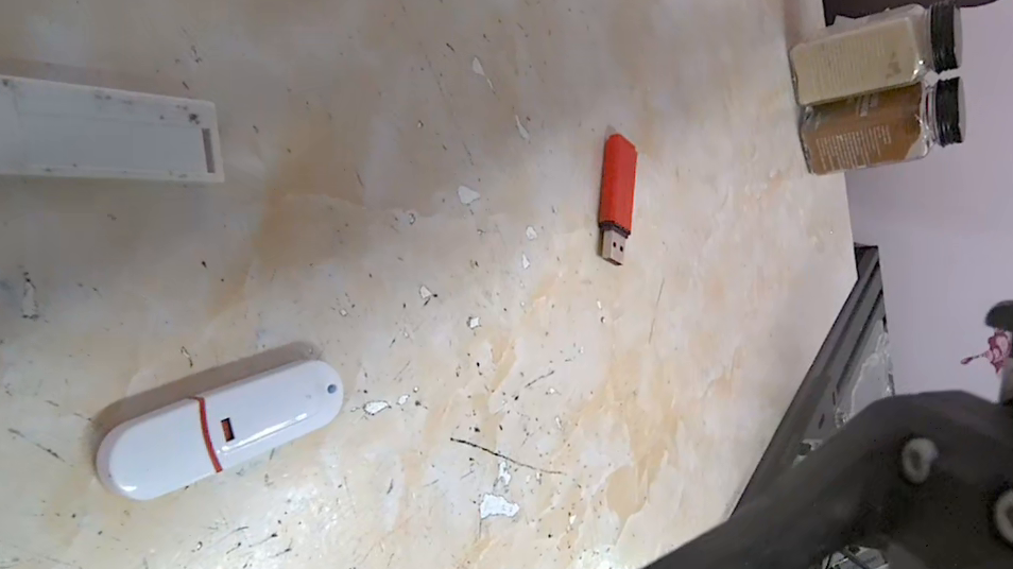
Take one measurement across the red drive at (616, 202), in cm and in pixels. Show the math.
Actual span ~ 5.4 cm
Edge pixels: (612, 263), (621, 135)
Span in pixels = sqrt((621 - 612)**2 + (263 - 135)**2) = 128 px
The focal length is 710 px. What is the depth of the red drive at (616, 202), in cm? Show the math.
Depth = focal length * actual span / span in pixels = 710 * 5.4 / 128 = 30.0 cm
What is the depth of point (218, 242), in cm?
17.6
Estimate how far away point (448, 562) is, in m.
0.241
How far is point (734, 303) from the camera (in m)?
0.438
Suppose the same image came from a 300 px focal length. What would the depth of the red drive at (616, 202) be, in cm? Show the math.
Depth = focal length * actual span / span in pixels = 300 * 5.4 / 128 = 12.7 cm
